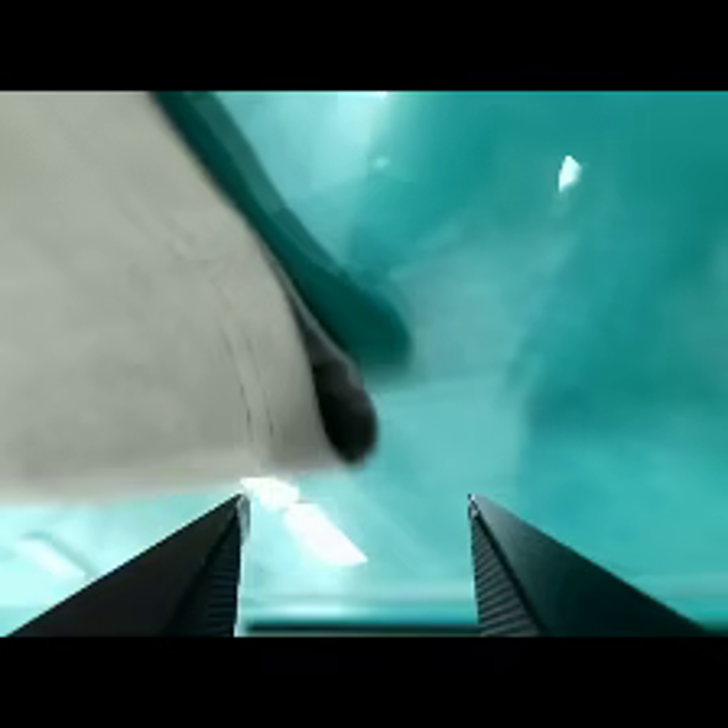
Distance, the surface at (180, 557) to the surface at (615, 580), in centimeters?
roughly 7.4 centimeters

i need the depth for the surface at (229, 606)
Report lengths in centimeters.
Estimated at 15.4 centimeters.

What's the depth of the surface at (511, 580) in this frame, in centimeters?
Roughly 14.0 centimeters from the viewpoint.

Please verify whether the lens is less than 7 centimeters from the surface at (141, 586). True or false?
False.

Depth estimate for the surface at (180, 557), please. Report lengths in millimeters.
Depth: 131 millimeters.

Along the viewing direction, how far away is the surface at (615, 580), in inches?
About 4.9 inches from the camera.

